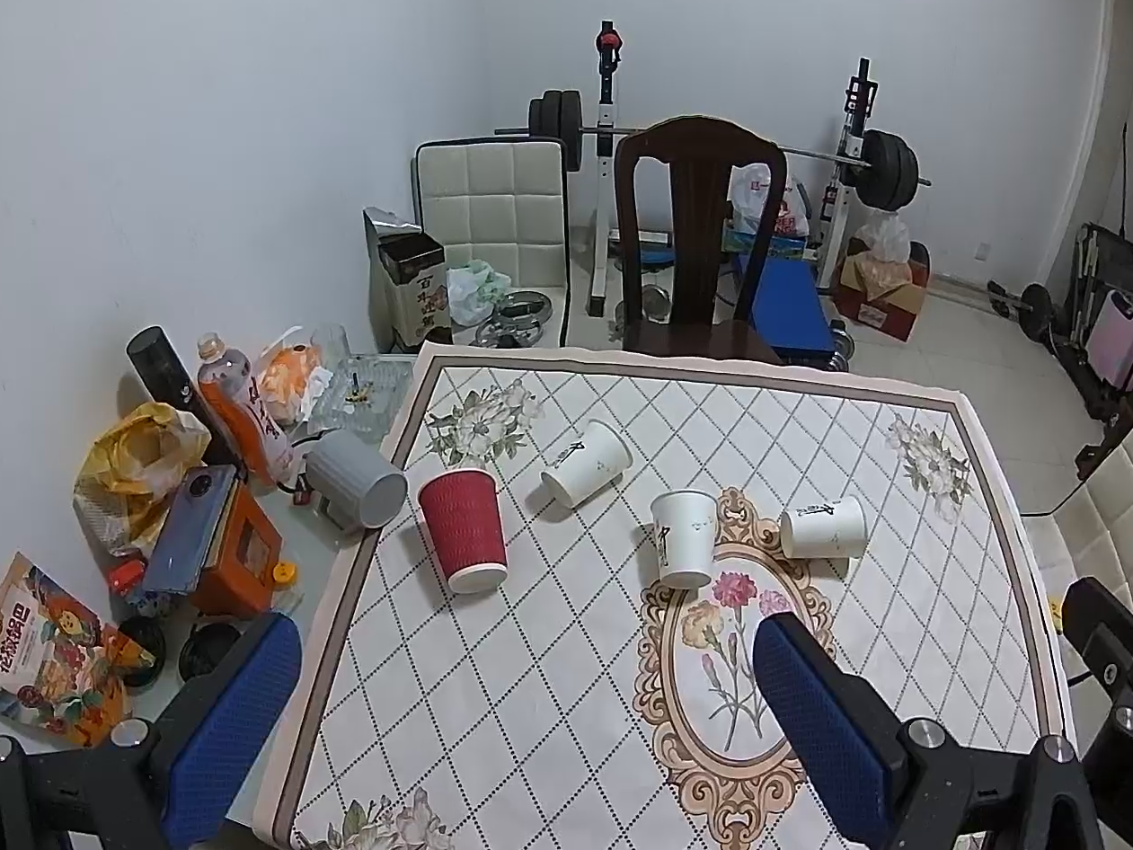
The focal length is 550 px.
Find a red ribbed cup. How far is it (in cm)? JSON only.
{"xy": [464, 530], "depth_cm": 55.8}
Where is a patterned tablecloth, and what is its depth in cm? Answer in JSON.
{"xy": [520, 708], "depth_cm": 49.6}
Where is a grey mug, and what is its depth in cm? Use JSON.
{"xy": [356, 479], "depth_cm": 60.2}
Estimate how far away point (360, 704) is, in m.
0.504
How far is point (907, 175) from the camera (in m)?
1.532
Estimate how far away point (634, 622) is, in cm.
54.8
